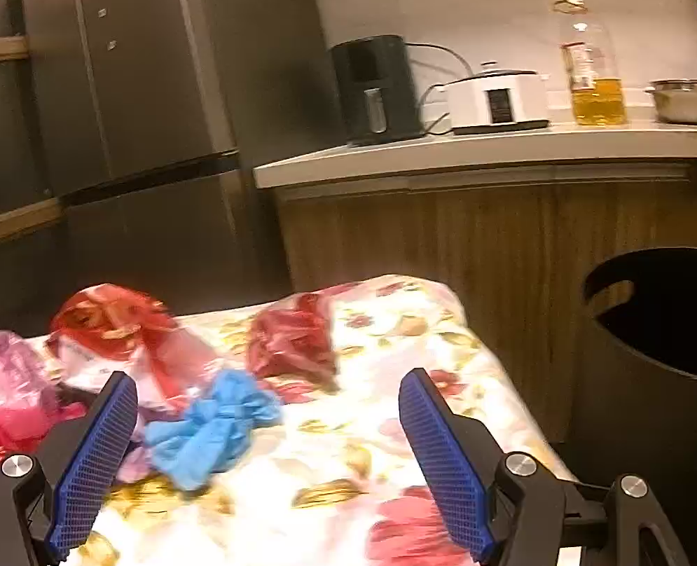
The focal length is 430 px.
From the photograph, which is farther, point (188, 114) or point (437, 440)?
point (188, 114)

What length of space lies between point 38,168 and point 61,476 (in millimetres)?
1509

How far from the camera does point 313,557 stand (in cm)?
19.1

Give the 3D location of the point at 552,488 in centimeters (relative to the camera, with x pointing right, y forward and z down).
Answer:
(4.3, 7.4, 4.1)

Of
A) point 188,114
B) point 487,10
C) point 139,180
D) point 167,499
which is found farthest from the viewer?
point 487,10

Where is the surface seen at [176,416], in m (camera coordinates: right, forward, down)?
(-0.114, 0.268, 0.092)

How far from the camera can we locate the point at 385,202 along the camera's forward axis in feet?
2.869

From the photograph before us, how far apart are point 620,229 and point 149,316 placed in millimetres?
793

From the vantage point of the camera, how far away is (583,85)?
0.889 m

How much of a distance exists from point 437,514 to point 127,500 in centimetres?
18.8

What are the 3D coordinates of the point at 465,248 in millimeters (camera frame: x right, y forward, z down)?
(235, 842, -67)

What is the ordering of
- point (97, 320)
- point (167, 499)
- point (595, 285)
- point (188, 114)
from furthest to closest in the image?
point (188, 114)
point (595, 285)
point (97, 320)
point (167, 499)

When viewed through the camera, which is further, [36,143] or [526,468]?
[36,143]

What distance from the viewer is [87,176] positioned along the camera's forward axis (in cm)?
101.4

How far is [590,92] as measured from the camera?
88.6 cm

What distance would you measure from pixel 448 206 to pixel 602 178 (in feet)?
1.033

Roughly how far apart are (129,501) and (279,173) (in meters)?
0.800

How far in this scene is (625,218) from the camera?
69.2 cm

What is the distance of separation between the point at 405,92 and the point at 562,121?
447mm

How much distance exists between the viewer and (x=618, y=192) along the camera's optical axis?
0.683m

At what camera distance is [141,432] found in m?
0.247

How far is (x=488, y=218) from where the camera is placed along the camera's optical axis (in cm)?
80.3

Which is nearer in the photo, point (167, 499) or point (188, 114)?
point (167, 499)
